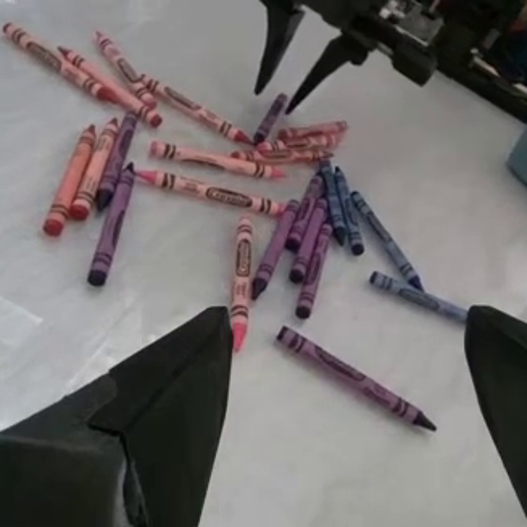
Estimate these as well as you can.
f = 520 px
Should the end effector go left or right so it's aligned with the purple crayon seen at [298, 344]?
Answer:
The purple crayon seen at [298, 344]? left.
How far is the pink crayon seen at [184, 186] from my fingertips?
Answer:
It measures 19.3 centimetres.
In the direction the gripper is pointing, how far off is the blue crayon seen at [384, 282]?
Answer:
About 18.1 centimetres, forward only.
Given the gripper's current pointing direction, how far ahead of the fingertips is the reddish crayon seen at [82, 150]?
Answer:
About 16.0 centimetres, forward only.
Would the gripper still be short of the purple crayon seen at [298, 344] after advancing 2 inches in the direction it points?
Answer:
Yes
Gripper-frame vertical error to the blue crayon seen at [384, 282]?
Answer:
It's 7.2 centimetres down in the gripper's frame.
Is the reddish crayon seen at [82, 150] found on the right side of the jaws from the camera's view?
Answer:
No
